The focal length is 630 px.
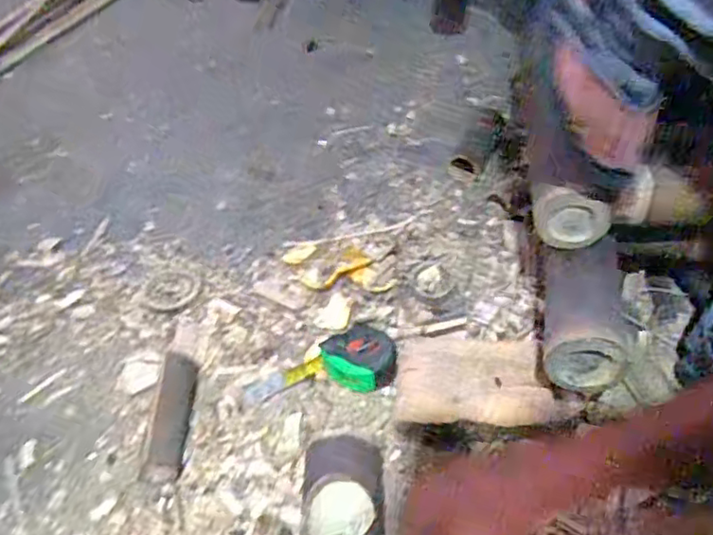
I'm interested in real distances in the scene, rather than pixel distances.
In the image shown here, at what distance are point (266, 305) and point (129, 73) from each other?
0.581 metres

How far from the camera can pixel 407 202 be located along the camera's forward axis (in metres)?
0.919

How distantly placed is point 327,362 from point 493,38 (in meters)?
0.747

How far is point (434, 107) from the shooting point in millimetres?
1054

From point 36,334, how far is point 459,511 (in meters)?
0.563

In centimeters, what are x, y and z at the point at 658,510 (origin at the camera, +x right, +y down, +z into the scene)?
(28.7, 23.1, 57.1)

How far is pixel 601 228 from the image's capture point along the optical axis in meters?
0.646

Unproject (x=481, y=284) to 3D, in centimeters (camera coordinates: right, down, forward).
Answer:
(16.4, 2.3, 81.3)

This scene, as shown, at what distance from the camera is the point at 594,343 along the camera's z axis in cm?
56.7

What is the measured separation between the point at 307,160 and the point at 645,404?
0.625 meters

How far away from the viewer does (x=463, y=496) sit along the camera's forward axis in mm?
606

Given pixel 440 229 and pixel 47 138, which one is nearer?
pixel 440 229

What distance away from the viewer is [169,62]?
3.824 feet

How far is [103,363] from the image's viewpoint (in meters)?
0.770

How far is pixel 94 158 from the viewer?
106.1 centimetres

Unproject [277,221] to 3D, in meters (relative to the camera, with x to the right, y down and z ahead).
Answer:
(-0.111, -0.065, 0.916)

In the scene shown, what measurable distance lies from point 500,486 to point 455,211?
0.415 meters

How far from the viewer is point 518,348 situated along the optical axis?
0.686m

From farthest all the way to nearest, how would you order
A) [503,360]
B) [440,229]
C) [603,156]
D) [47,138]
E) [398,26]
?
[398,26] > [47,138] > [440,229] > [503,360] > [603,156]

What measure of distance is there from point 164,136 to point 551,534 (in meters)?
0.825

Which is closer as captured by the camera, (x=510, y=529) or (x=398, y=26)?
(x=510, y=529)

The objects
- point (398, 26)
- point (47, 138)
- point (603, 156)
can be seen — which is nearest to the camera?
point (603, 156)
